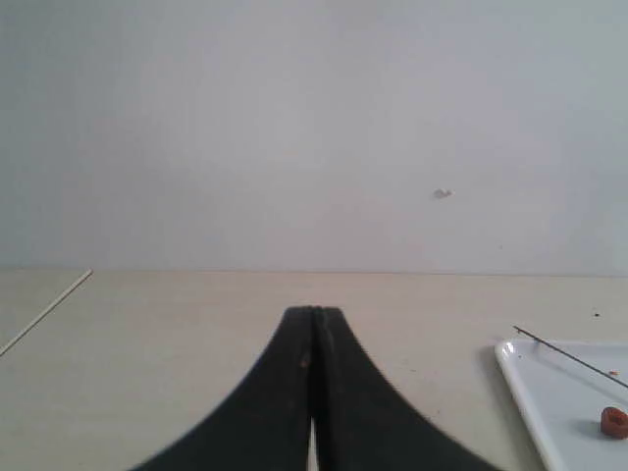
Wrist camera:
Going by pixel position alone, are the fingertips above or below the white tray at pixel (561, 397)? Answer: above
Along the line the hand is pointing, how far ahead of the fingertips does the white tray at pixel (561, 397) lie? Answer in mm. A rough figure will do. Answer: 264
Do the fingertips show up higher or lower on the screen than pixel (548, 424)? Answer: higher
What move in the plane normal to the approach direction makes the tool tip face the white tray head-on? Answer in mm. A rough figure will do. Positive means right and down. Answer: (230, 248)
